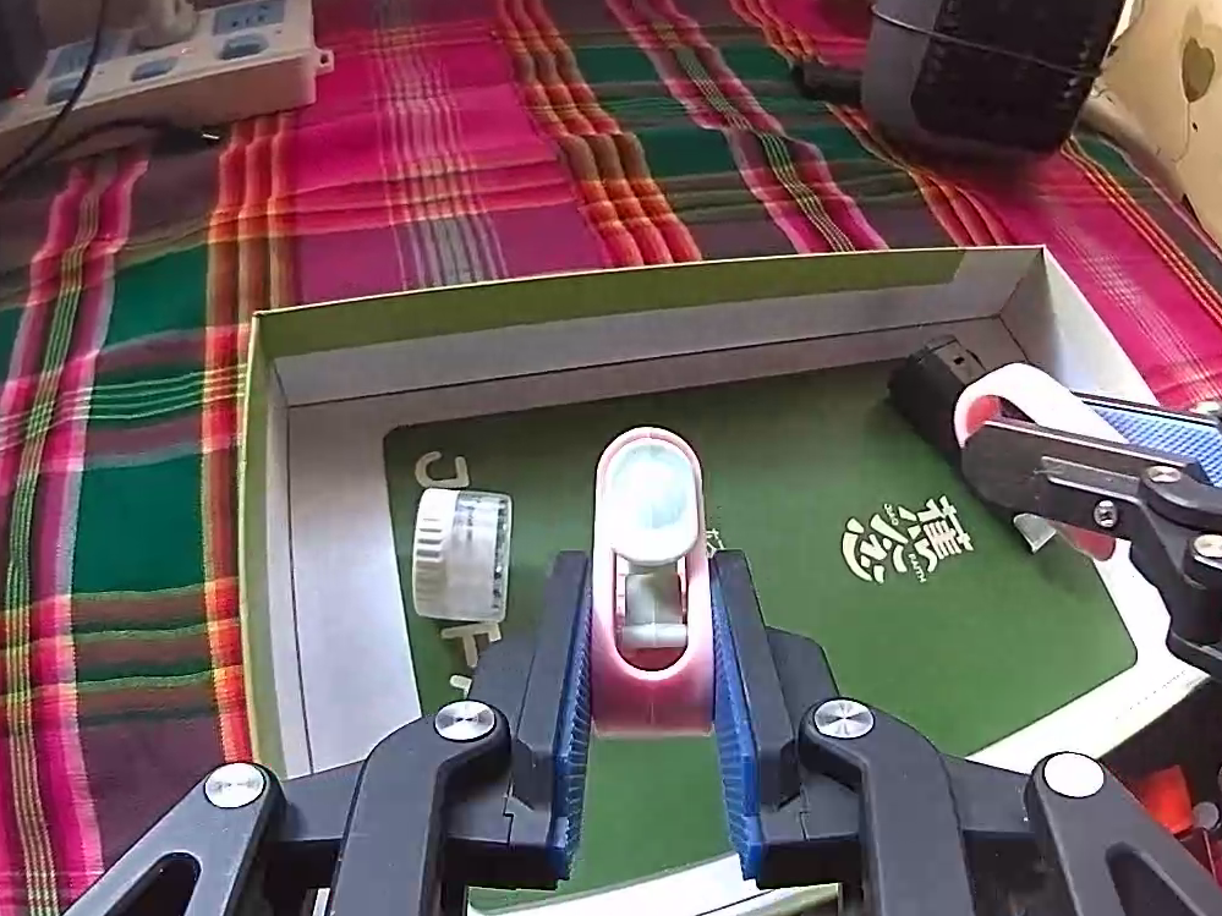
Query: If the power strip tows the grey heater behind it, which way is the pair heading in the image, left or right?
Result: Left
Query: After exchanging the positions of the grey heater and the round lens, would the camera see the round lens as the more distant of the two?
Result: Yes
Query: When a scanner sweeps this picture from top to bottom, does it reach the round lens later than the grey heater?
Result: Yes
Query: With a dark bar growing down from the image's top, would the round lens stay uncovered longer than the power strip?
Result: Yes
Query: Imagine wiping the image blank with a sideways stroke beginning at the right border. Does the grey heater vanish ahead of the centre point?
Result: Yes
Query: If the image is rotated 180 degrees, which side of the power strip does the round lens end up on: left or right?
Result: Left
